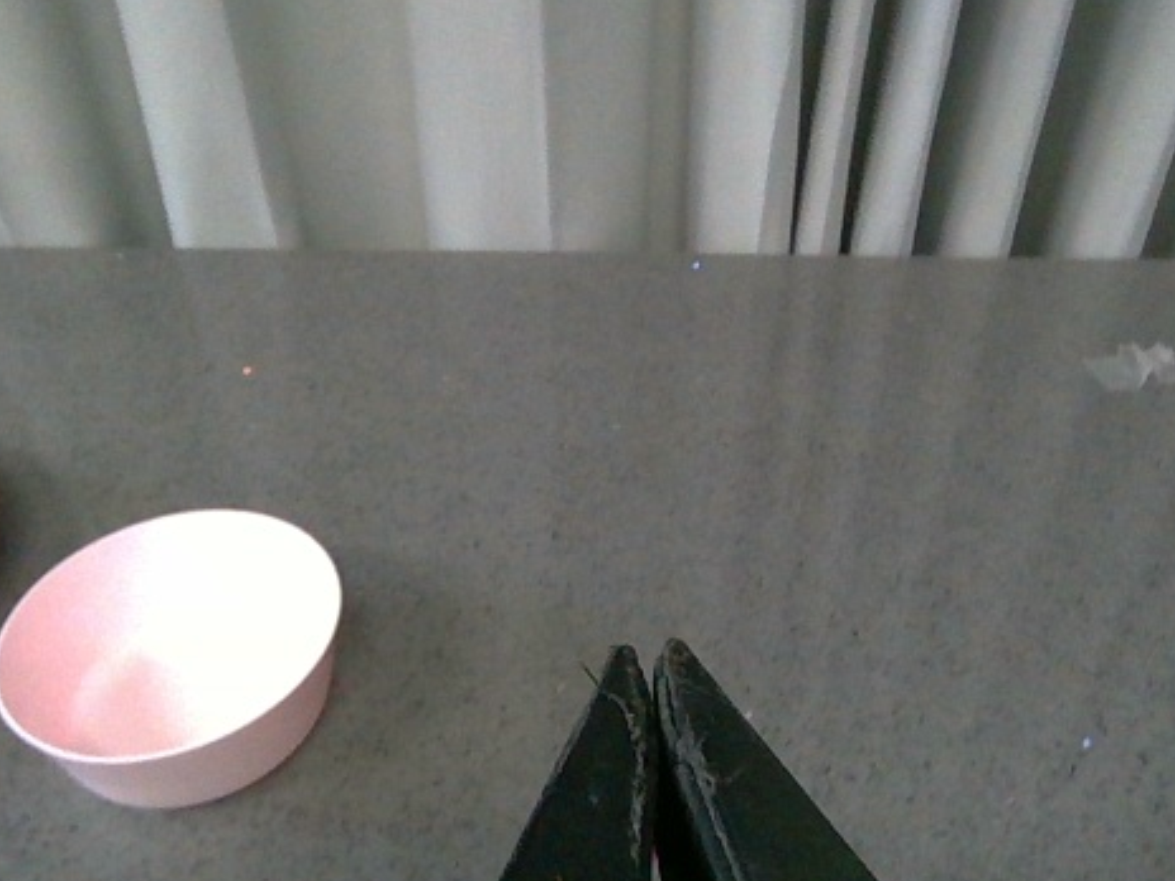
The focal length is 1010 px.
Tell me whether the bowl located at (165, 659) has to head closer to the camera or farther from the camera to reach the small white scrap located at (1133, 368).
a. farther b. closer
a
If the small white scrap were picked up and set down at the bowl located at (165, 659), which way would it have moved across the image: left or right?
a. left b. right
a
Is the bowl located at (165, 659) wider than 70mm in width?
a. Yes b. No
a
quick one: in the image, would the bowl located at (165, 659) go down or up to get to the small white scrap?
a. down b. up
b
